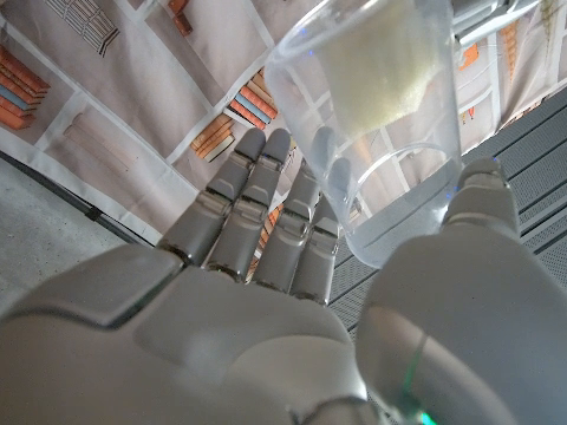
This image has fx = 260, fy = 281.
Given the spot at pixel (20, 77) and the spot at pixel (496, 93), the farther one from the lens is the spot at pixel (496, 93).
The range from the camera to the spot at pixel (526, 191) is 140.8 centimetres.
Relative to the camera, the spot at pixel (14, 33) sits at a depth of 50.5 centimetres.
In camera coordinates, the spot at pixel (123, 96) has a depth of 58.7 centimetres.
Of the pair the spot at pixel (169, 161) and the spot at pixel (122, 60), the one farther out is the spot at pixel (169, 161).
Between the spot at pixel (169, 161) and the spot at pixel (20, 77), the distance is 28.3 centimetres.
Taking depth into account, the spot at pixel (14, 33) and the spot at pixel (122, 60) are 16.2 centimetres apart.
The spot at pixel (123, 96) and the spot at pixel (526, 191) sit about 189.7 centimetres from each other.
